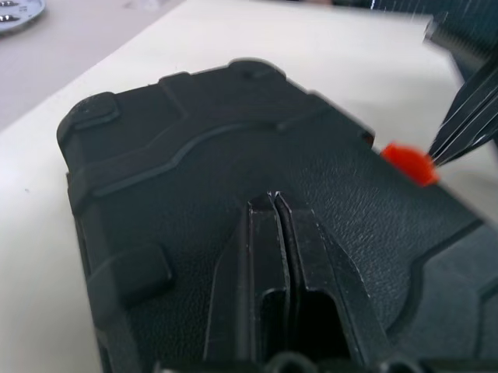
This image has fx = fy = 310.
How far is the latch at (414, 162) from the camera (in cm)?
14.7
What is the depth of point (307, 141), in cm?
14.3
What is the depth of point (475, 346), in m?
0.09
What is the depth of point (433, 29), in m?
0.19
